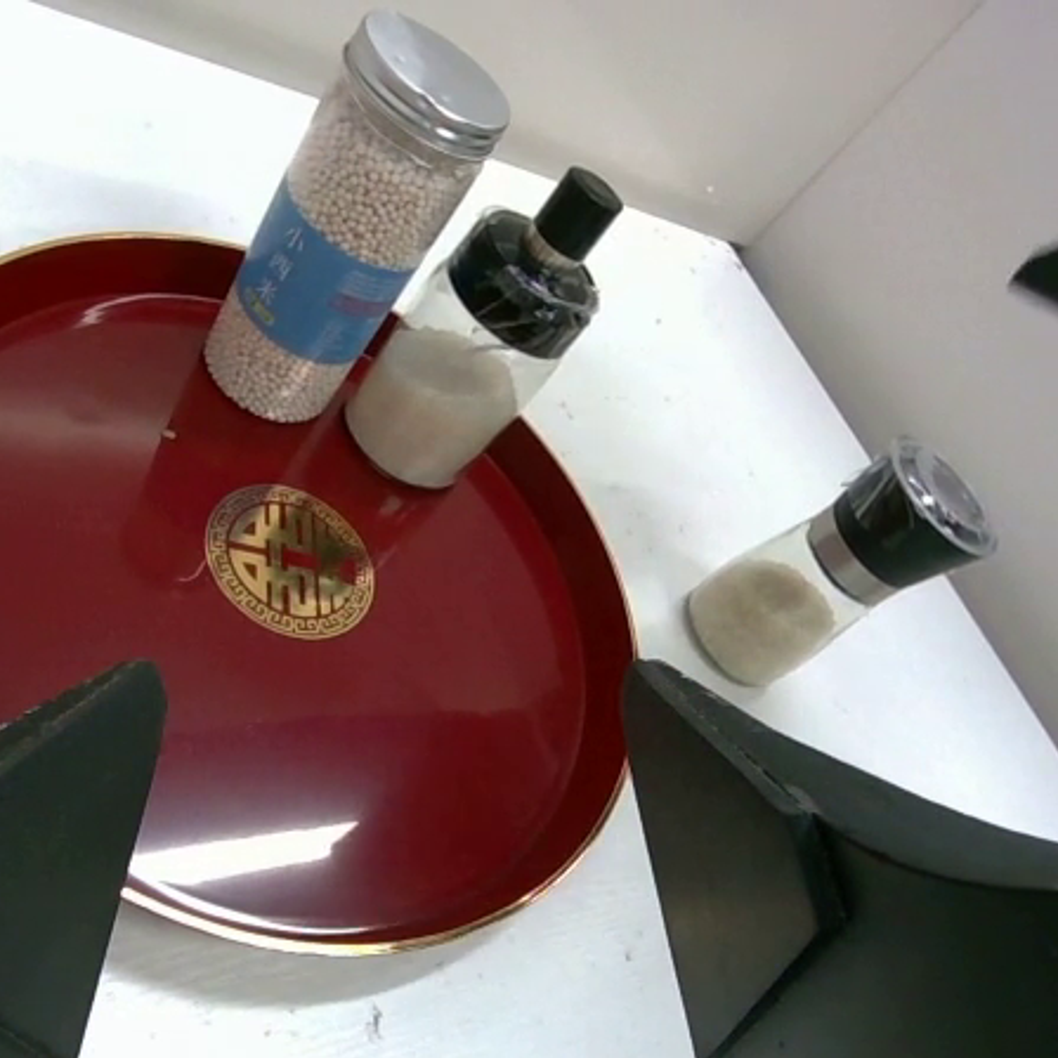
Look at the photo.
Does the gold emblem near (284, 553) measure less than 2 inches from side to side? Return a boolean.
Answer: false
What's the camera depth reading for the round red tray near (390, 660)?
Answer: ~13.9 inches
